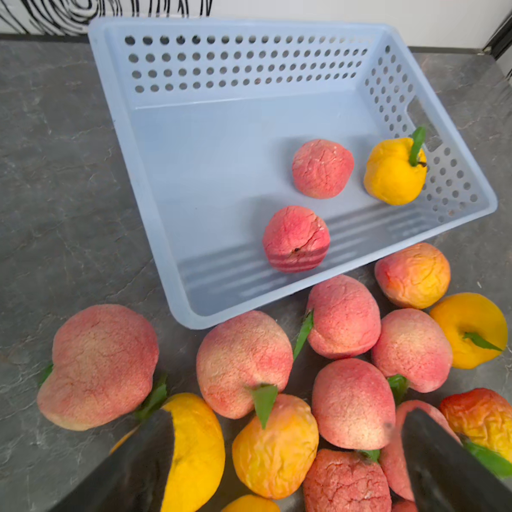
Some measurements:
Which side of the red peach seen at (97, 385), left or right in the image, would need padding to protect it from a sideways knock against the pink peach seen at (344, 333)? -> Right
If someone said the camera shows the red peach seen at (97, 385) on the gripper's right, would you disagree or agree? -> Disagree
